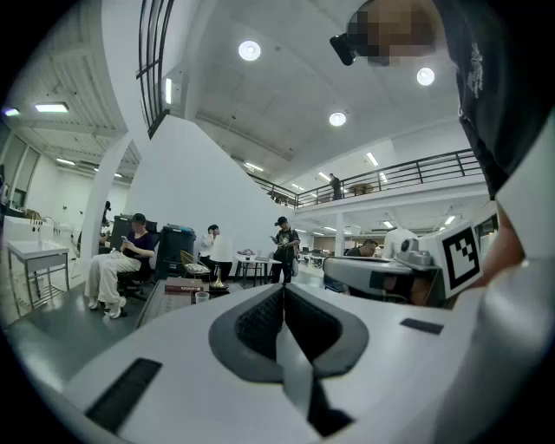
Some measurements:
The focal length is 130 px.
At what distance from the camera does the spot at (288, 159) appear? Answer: ~7.221 meters
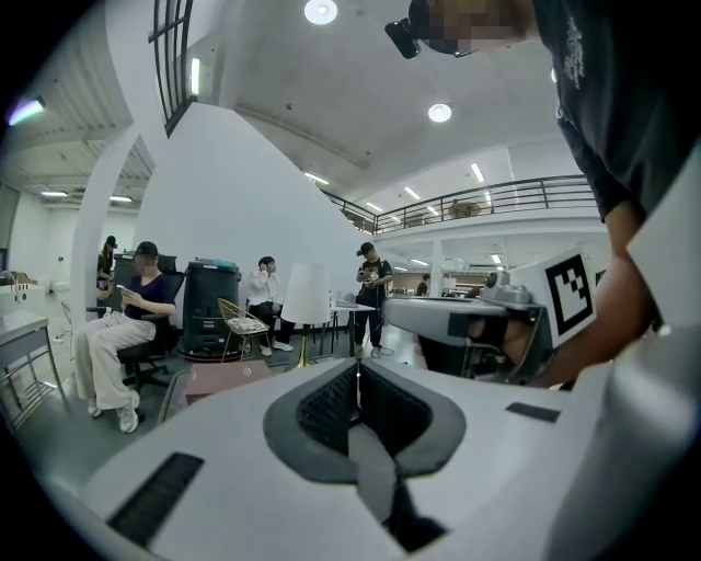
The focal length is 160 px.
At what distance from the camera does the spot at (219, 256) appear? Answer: ~1.902 meters
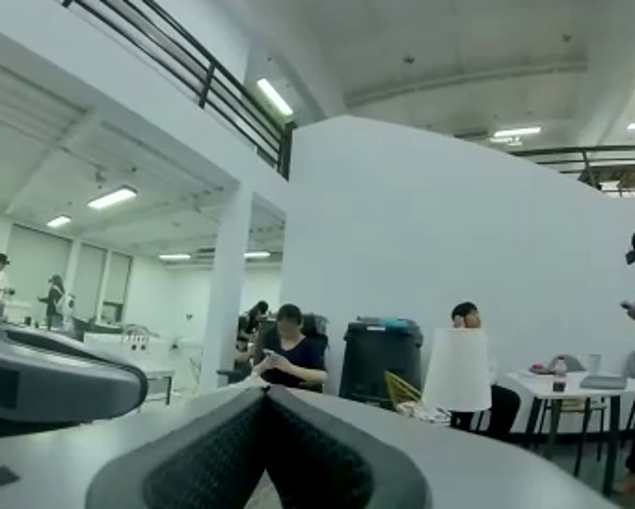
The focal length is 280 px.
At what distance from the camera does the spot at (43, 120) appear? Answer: ~1.796 meters
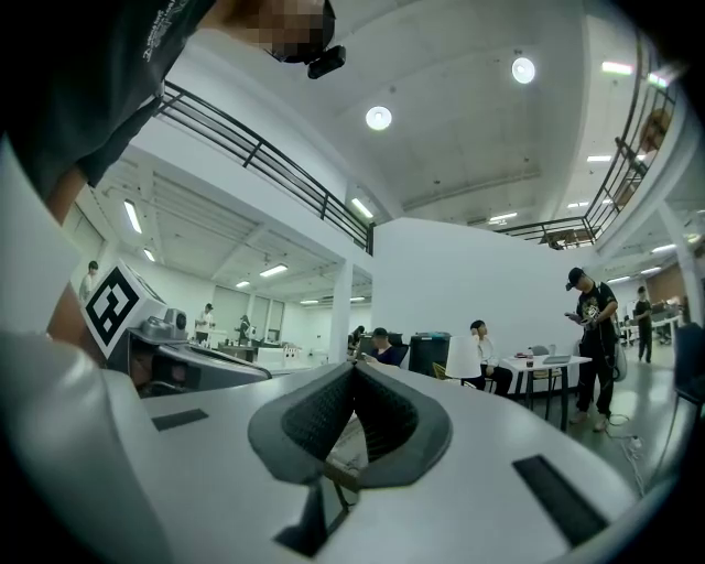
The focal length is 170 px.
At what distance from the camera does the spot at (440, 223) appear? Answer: ~3.082 meters
